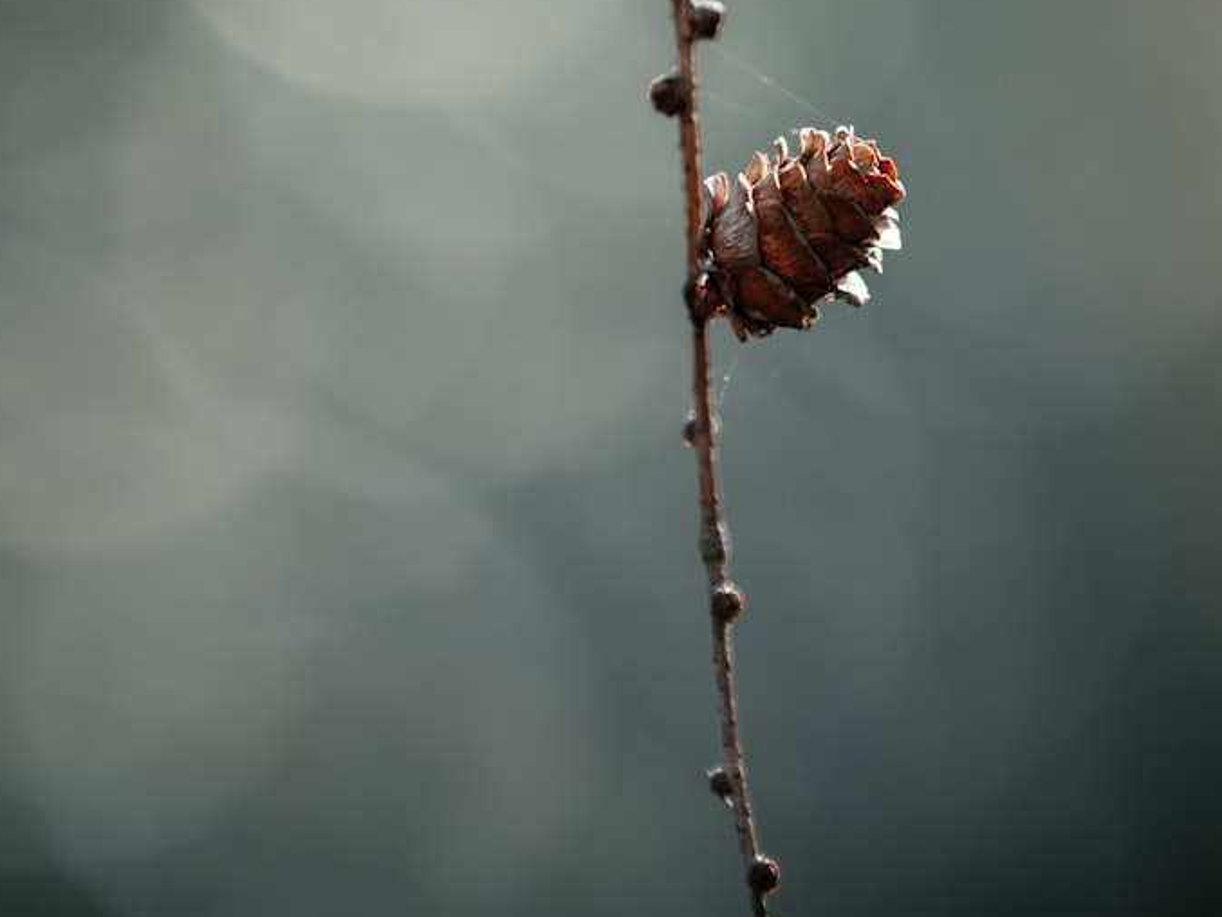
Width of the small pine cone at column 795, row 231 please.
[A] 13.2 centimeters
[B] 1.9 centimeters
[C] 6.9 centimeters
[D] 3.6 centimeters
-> [B]
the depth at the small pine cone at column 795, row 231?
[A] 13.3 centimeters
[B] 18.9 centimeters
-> [B]
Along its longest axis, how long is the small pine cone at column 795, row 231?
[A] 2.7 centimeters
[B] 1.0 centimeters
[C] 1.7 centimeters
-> [A]
